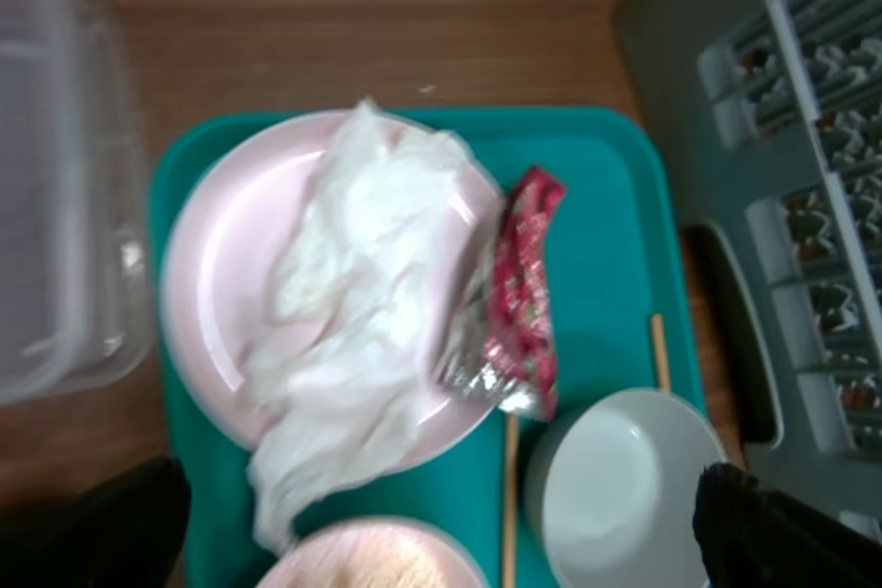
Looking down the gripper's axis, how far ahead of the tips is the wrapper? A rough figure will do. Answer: 149 millimetres
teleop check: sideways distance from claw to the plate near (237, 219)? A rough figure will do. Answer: left: 104 millimetres
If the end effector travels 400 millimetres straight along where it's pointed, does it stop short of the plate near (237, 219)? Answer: no
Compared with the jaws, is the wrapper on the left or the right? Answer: right
